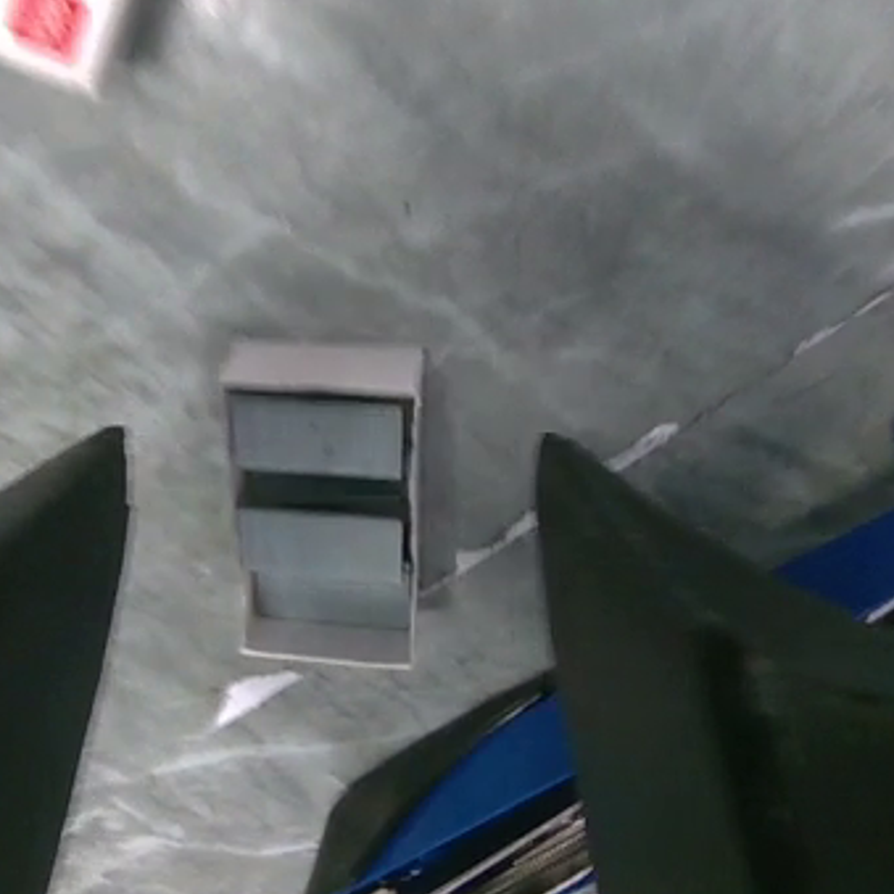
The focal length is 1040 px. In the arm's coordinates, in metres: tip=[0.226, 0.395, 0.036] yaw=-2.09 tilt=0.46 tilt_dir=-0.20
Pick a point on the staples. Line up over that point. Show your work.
Staples: pixel (328, 539)
Spot straight below the gripper: (336, 433)
Gap right in the image ≈ -0.002 m
Gap up in the image ≈ -0.019 m
Image right, in the arm's axes = (cos(yaw), sin(yaw)) = (cos(-2.09), sin(-2.09)) = (-0.496, -0.868)
Image up, in the arm's axes = (-sin(yaw), cos(yaw)) = (0.868, -0.496)
Move = gap right · image right + gap up · image up = -0.002 · (-0.496, -0.868) + (-0.019) · (0.868, -0.496) = (-0.015, 0.011) m
New position = tip + move = (0.226, 0.395) + (-0.015, 0.011) = (0.211, 0.406) m
Distance to move = √((-0.015)² + 0.011²) = 0.019 m
Lined up already (within 0.02 m)? 0.019 < 0.02, so yes
